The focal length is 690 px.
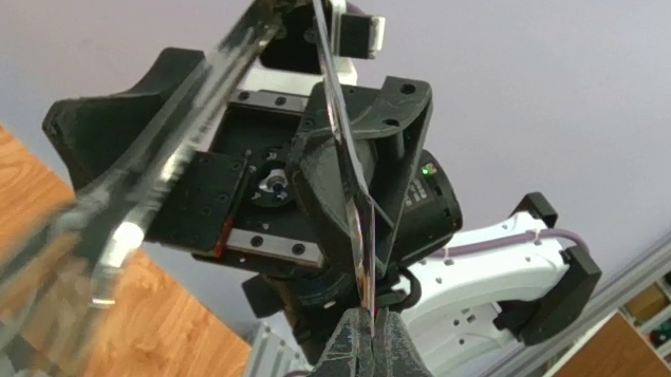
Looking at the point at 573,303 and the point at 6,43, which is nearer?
the point at 573,303

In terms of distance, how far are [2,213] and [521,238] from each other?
54.7 centimetres

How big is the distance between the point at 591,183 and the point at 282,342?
0.49 m

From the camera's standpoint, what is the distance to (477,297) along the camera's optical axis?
1.710 ft

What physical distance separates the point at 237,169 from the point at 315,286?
0.09 metres

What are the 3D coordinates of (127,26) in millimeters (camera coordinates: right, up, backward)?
(-253, 196, -869)

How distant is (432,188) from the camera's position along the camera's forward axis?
0.40m

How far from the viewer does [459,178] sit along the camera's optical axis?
0.89 m

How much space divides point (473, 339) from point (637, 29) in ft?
1.49

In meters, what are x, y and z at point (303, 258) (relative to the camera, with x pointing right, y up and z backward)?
(-0.014, -0.031, -0.304)

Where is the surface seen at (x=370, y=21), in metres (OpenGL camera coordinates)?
(0.019, 0.088, -0.374)

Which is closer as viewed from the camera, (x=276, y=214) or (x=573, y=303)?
(x=276, y=214)

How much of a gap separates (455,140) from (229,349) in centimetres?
39.8

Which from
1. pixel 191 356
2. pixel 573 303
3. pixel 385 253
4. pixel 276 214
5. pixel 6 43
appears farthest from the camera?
pixel 6 43

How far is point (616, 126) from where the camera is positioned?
2.790 feet

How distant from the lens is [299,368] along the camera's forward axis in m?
1.00

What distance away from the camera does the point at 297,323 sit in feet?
1.42

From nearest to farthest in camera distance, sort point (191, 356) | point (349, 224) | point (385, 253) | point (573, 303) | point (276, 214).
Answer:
point (349, 224)
point (385, 253)
point (276, 214)
point (573, 303)
point (191, 356)

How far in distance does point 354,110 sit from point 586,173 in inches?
24.56

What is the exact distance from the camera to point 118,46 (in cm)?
87.6

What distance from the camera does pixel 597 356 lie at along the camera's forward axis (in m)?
2.52

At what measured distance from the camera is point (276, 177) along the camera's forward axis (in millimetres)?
344

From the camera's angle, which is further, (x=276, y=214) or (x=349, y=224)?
(x=276, y=214)
